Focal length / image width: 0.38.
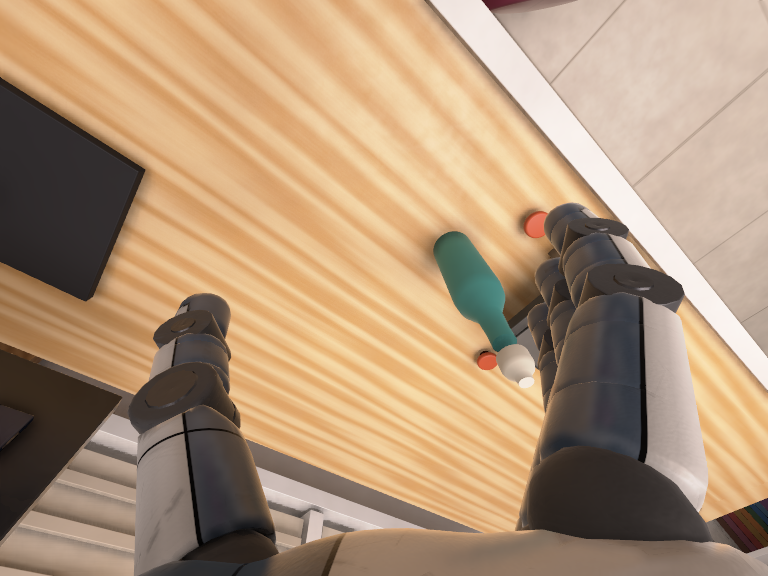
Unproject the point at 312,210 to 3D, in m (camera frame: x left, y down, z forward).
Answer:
(0.115, -0.125, 0.503)

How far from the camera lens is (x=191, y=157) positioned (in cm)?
45.8

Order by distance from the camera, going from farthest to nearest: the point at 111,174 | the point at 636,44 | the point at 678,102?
the point at 678,102, the point at 636,44, the point at 111,174

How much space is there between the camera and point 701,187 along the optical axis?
1.373m

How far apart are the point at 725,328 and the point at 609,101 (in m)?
0.984

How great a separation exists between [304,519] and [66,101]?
1.147 m

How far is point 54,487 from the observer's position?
0.693 m

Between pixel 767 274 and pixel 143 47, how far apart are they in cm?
259.2

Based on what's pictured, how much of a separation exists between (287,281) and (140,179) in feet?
0.852

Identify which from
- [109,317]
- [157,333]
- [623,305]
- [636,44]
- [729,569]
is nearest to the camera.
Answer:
[729,569]

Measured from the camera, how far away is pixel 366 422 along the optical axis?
2.531 feet

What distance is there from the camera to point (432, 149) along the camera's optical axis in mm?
463

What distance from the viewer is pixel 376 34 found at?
39.4 centimetres

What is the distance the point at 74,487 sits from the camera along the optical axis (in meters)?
0.712

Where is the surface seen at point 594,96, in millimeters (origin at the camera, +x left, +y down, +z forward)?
(-796, -724, 1185)

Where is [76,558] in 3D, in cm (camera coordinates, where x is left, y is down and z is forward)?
(63.3, 55.7, 64.4)

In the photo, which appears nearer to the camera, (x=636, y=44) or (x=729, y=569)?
(x=729, y=569)

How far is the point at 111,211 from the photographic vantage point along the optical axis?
1.554ft

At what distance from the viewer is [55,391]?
13.87 inches

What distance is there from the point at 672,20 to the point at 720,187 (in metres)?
0.744

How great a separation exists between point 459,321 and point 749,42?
1.567 m

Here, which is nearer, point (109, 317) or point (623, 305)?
point (623, 305)

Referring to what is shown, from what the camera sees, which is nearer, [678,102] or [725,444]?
[725,444]
